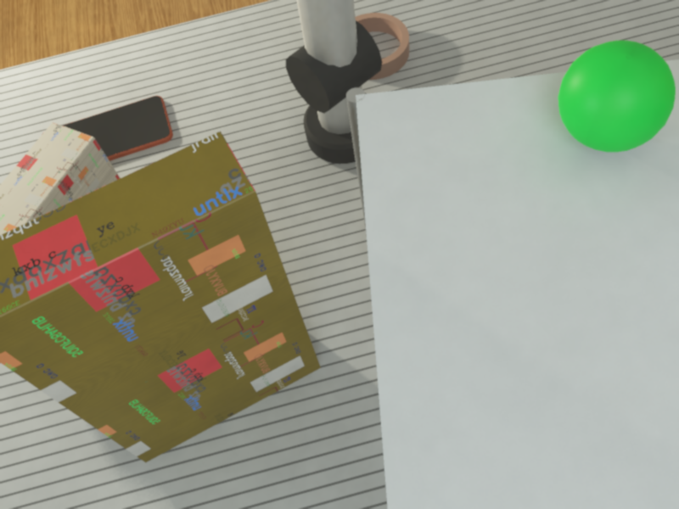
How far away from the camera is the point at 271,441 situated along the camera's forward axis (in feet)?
2.22

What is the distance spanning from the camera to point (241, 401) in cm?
67.6

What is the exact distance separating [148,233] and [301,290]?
33.5cm

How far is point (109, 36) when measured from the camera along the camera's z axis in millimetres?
2038

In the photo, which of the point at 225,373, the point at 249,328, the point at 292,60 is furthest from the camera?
the point at 292,60

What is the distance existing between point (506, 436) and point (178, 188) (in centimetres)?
24.5

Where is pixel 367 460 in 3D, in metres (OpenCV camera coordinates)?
(0.026, 0.192, 0.657)

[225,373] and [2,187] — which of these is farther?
[2,187]

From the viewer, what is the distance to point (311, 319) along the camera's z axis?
0.73 metres

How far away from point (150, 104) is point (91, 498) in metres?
0.48

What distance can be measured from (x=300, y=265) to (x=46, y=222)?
0.36m

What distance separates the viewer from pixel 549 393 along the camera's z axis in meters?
0.38

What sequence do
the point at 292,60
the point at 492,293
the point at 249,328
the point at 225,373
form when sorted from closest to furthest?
the point at 492,293 → the point at 249,328 → the point at 225,373 → the point at 292,60

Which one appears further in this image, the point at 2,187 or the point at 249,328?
the point at 2,187

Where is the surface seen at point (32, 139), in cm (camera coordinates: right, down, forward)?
(-39.2, -14.7, 90.2)

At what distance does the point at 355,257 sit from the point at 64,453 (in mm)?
353

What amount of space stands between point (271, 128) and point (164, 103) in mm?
148

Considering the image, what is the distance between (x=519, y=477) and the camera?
0.36 m

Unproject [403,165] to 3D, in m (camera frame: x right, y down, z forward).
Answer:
(0.042, -0.059, 0.465)

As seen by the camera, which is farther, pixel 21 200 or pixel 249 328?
pixel 21 200

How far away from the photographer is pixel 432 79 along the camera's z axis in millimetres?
880

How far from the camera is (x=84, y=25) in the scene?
2.08 m

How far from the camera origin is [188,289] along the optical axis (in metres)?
0.49
